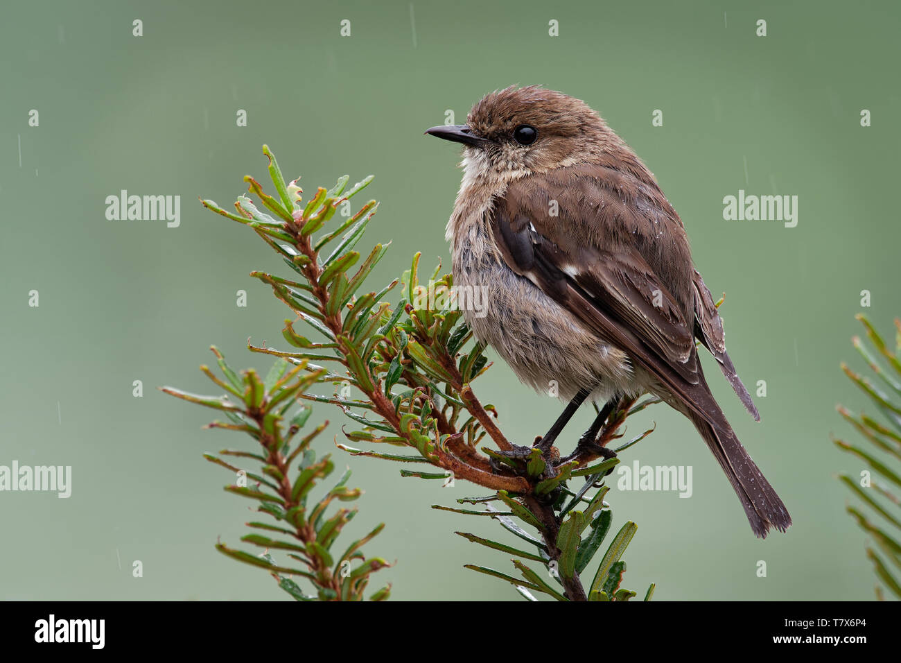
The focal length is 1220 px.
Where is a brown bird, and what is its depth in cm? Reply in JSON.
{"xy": [588, 273], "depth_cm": 32.6}
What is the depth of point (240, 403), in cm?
18.2
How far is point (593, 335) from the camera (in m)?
0.322
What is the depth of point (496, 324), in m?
0.325
